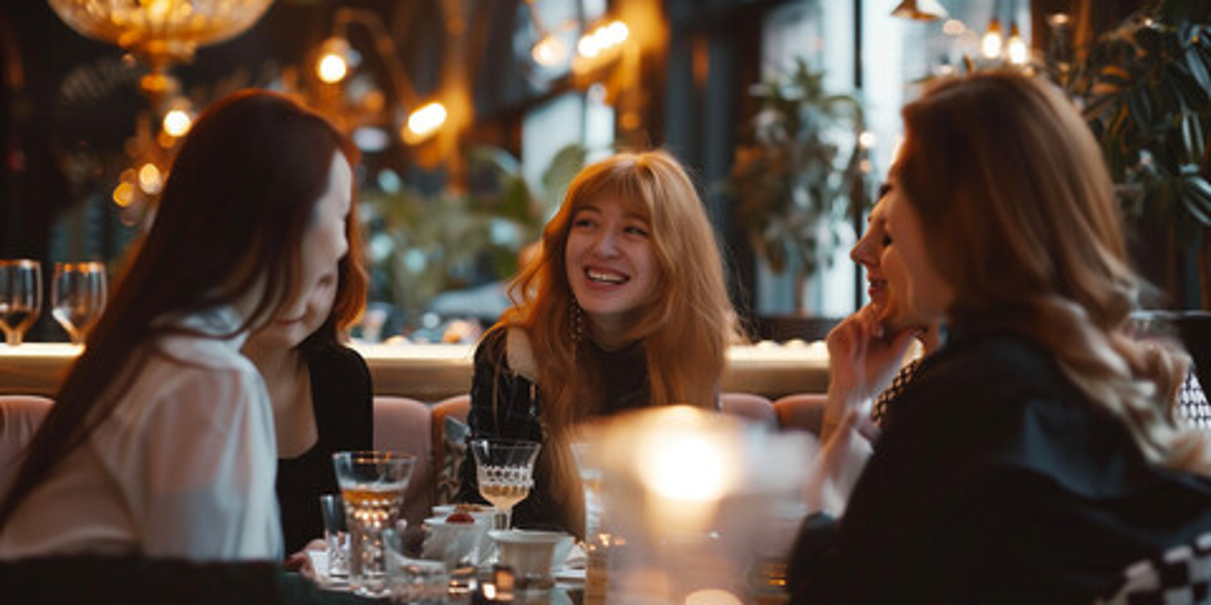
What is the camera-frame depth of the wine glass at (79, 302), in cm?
323.6
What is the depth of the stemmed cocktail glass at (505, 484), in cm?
204.5
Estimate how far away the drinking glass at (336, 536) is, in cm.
189.0
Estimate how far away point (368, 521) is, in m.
1.776
